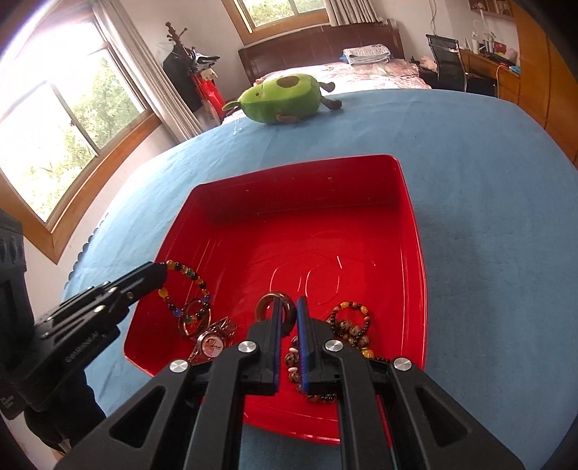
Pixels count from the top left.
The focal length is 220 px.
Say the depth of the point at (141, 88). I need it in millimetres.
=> approx. 1216 millimetres
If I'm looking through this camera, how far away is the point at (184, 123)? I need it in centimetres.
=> approx. 165.8 centimetres
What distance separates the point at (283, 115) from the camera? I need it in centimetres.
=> approx. 40.9 centimetres
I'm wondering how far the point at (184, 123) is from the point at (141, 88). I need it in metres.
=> approx. 0.576 metres
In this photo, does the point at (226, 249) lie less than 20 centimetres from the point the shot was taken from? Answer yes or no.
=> no
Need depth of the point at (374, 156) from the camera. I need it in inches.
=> approx. 7.3 inches
